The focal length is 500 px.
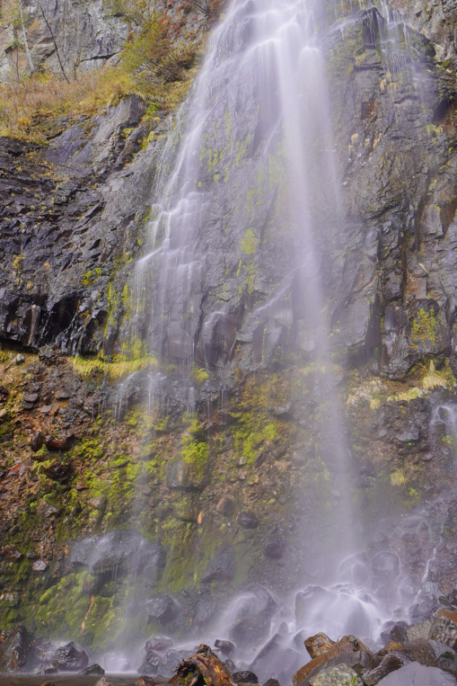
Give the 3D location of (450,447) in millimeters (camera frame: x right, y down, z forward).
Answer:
(3606, 1702, 8366)

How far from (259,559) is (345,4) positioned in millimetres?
14105

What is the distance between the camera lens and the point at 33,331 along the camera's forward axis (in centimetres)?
1037

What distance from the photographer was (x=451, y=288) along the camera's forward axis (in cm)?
932

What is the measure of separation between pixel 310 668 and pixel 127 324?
23.1 ft

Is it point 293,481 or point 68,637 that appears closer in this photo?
point 68,637

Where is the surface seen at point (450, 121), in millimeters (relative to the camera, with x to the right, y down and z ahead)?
(4686, -4686, 10917)

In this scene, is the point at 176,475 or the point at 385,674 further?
the point at 176,475

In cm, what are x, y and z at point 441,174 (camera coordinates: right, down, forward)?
(429, -340, 1040)

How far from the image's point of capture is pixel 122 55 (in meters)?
18.9

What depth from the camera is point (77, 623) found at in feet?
25.1

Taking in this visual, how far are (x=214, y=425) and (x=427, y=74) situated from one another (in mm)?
9132

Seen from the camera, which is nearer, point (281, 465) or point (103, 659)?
point (103, 659)

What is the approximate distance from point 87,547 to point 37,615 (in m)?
1.20

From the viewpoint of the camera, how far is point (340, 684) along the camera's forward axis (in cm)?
493

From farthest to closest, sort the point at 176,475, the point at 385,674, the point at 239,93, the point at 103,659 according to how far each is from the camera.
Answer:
1. the point at 239,93
2. the point at 176,475
3. the point at 103,659
4. the point at 385,674

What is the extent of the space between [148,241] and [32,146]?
6.31 meters

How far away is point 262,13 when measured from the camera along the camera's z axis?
1614cm

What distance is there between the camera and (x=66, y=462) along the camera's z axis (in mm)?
8907

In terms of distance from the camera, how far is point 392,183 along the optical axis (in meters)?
10.5

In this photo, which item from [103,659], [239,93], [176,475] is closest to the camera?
[103,659]

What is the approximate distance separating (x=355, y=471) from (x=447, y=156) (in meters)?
6.67

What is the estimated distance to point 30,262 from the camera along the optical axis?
37.4 ft
